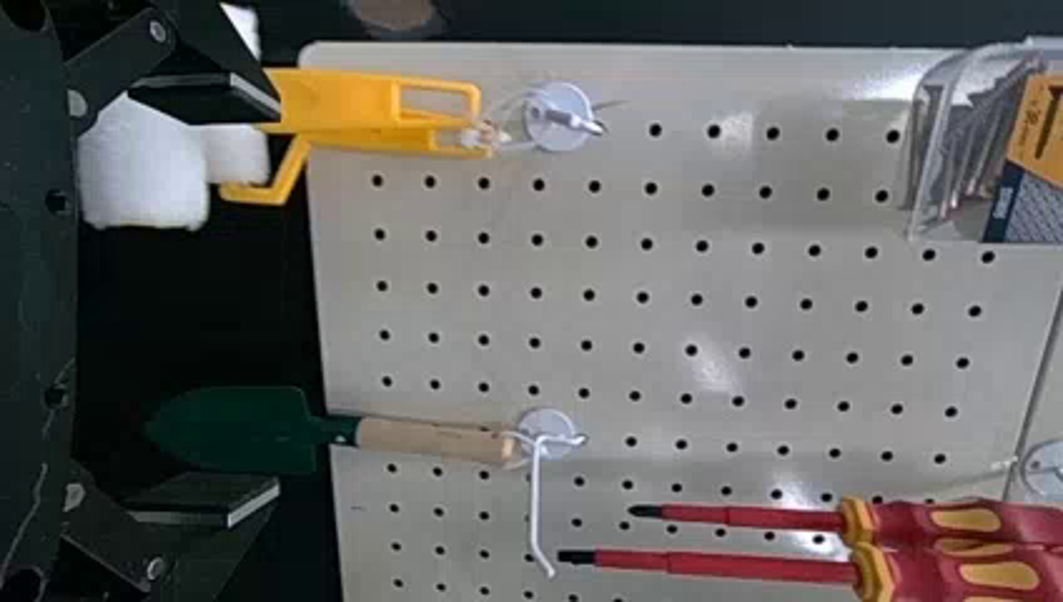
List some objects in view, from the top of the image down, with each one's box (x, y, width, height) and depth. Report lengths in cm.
- white sponge: [78, 5, 190, 226]; 20.8 cm
- clear plastic box: [903, 38, 160, 203]; 17.7 cm
- white pegboard: [303, 45, 757, 557]; 29.3 cm
- yellow plastic tool: [221, 68, 270, 138]; 20.3 cm
- white hook: [459, 83, 155, 70]; 27.3 cm
- white hook: [504, 409, 85, 170]; 31.8 cm
- red screwdriver: [629, 497, 434, 50]; 24.2 cm

